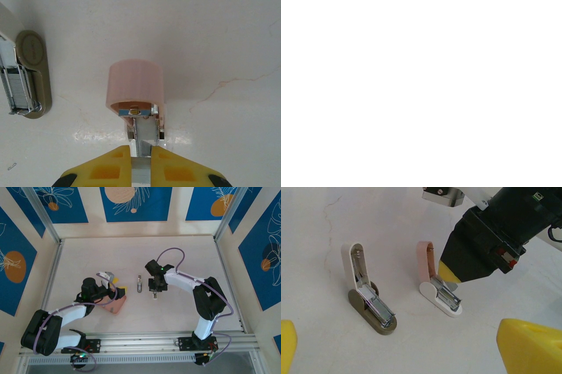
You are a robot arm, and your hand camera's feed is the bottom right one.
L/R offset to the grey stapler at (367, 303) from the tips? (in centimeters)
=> About 3.0 cm to the left.
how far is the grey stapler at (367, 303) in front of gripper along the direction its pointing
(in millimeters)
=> About 124 mm along the axis.
